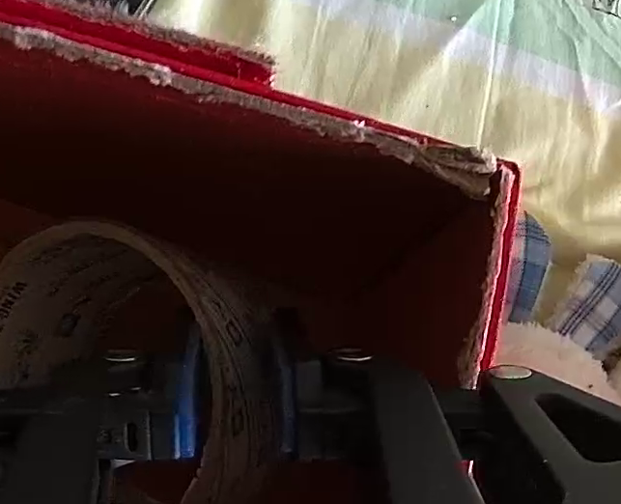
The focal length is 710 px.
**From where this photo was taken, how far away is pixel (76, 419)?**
3.0 inches

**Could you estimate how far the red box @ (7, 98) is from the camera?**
5.7 inches

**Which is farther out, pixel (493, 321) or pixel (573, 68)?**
Pixel (573, 68)

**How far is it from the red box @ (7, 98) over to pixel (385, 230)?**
3.5 inches

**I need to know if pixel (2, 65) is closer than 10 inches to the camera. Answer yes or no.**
Yes

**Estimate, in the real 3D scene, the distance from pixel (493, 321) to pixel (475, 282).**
0.3 inches

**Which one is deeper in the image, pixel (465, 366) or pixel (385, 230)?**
Pixel (385, 230)

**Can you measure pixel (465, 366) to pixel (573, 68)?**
8.4 inches

